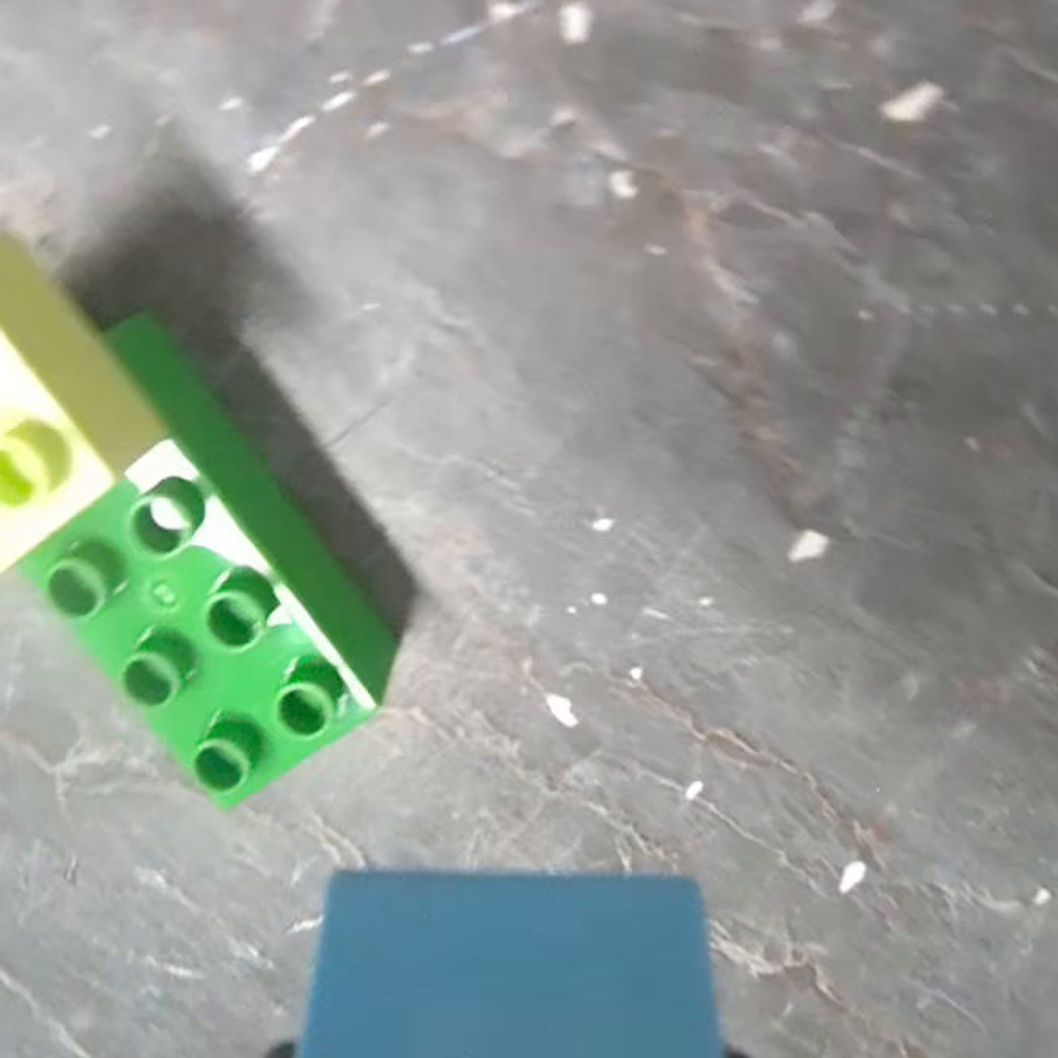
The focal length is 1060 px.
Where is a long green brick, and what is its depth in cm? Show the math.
Pixel: (198, 587)
Opposite edges: (81, 644), (282, 492)
Size in pixels = √((282 − 81)² + (644 − 492)²) = 252 px
Actual size ≈ 3.5 cm
Distance from the camera = focal length × actual size ÷ size in pixels = 1060 × 3.5 ÷ 252 = 14.7 cm
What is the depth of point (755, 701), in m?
0.177
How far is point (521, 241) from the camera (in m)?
0.154
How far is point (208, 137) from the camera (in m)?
0.152
